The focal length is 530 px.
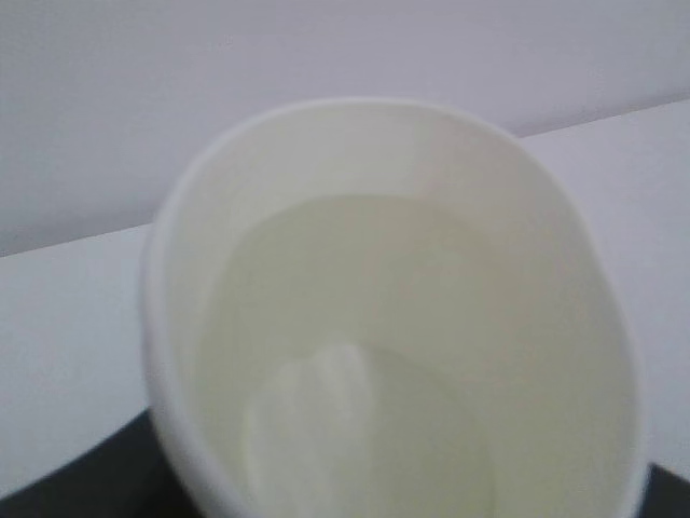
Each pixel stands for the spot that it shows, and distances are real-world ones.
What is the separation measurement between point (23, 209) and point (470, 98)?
0.339 m

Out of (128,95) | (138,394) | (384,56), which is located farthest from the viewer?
(384,56)

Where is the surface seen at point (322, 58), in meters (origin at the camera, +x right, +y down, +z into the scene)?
(-0.015, -0.121, 0.354)

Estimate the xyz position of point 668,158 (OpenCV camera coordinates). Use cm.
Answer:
(28.8, -7.4, 47.7)

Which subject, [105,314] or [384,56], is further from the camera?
[384,56]

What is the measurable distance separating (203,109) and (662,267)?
1.019 feet

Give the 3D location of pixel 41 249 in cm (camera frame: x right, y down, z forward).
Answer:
(-17.7, 0.5, 31.3)

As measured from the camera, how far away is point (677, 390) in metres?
0.265

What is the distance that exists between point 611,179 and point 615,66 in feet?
0.488

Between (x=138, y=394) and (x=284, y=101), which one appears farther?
(x=284, y=101)

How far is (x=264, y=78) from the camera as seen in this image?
0.342 metres

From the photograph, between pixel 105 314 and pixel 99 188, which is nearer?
pixel 105 314

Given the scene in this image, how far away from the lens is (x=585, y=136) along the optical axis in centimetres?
50.6

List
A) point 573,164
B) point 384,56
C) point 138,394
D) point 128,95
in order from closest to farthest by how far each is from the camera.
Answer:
1. point 138,394
2. point 128,95
3. point 384,56
4. point 573,164

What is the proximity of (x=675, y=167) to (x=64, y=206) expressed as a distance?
0.478 meters

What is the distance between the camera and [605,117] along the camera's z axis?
1.828 ft

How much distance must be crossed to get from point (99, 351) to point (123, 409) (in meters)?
0.038

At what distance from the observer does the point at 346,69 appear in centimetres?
36.9

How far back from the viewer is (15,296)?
0.922 feet

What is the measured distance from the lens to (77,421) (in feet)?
0.743

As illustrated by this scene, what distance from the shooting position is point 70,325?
0.268m

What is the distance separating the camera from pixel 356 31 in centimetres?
35.5

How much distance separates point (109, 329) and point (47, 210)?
0.349 ft
